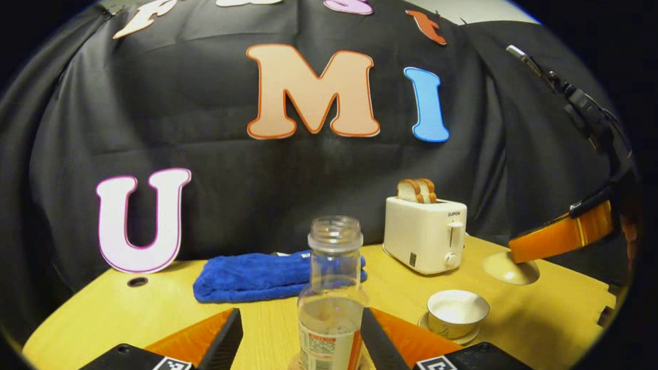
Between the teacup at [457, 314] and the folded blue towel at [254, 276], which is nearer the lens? That's the teacup.
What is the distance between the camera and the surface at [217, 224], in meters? The depth is 0.494m.
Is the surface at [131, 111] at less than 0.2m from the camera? no
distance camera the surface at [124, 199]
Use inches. I'd say 15.0in.
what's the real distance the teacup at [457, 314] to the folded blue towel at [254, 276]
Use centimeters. Looks like 32.9cm.
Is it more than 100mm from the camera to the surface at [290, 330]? yes
